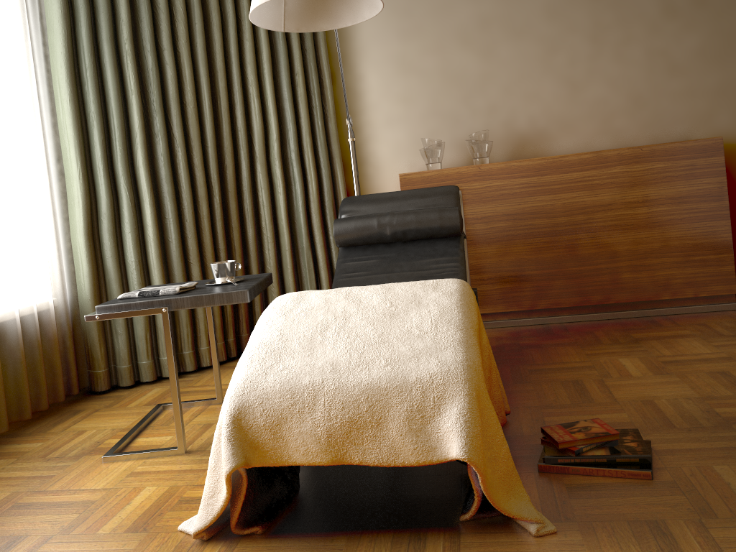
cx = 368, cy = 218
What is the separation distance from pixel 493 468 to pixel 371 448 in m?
0.28

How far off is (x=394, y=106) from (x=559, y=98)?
3.25ft

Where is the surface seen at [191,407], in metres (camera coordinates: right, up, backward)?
(-0.73, -0.78, -2.61)

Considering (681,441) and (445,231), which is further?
(445,231)

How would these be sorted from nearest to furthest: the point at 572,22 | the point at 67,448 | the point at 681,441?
1. the point at 681,441
2. the point at 67,448
3. the point at 572,22

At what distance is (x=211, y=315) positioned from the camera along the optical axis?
2.62 meters

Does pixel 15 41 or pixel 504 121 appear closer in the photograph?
pixel 15 41

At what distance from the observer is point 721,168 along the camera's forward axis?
325 cm

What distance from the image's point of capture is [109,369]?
3025 mm

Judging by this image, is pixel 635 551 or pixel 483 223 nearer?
pixel 635 551

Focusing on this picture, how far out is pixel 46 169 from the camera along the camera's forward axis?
2.85 m

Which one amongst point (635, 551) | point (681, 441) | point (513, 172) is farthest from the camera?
point (513, 172)

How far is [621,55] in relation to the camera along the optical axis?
146 inches

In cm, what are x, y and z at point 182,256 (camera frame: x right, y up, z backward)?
(-93, -19, -317)

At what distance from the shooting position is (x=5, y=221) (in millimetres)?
2548

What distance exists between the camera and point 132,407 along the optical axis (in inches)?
107

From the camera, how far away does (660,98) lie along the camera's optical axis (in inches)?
145

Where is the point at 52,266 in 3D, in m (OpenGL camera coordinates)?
(-1.43, -0.21, -2.87)

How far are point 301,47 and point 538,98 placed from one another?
1.44 meters

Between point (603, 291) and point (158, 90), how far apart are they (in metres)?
2.51

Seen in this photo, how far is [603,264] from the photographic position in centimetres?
336

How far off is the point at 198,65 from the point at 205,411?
1771 millimetres

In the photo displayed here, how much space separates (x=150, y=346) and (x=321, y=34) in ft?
6.55
